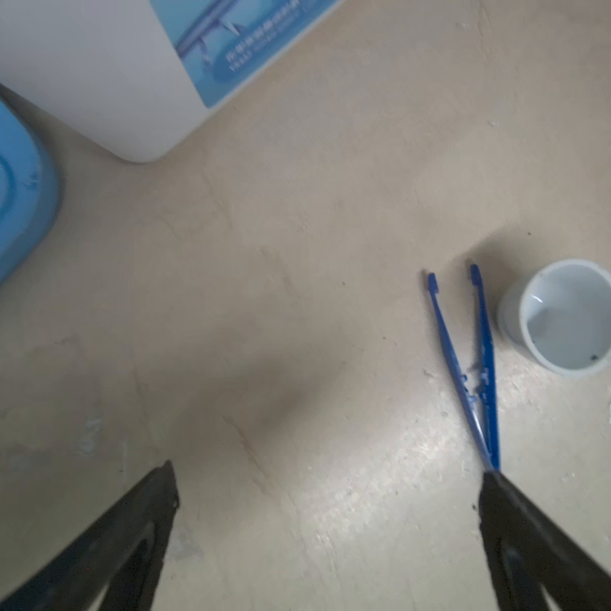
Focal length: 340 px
**With 4 centimetres more along my pointing direction, would I still be short of the dark blue plastic tweezers located at <486, 436>? Write 1 for yes and 0 for no.**
1

**Side offset from my fingertips to the dark blue plastic tweezers located at <486, 436>? [cm]**
8.2 centimetres right

